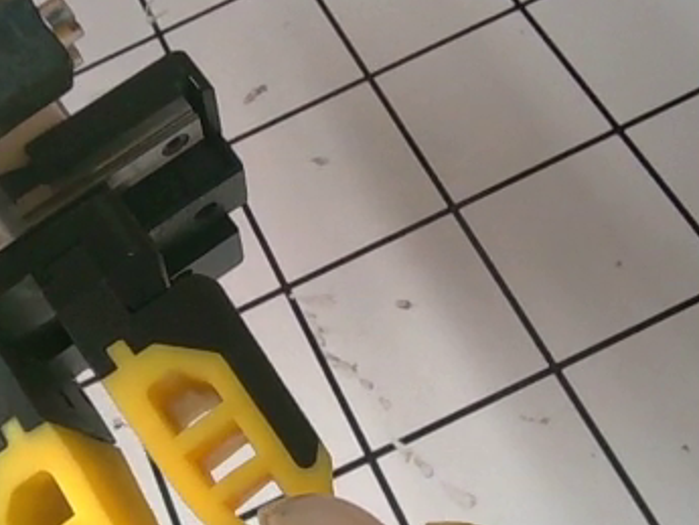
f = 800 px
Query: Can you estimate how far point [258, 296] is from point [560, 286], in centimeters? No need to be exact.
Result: 16 centimeters
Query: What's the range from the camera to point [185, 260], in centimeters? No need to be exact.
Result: 17 centimeters
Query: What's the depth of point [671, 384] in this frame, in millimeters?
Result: 400 millimeters
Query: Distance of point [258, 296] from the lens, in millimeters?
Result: 430 millimeters
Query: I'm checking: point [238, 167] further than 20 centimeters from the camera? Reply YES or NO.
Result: NO
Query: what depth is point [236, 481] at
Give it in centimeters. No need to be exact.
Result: 13 centimeters
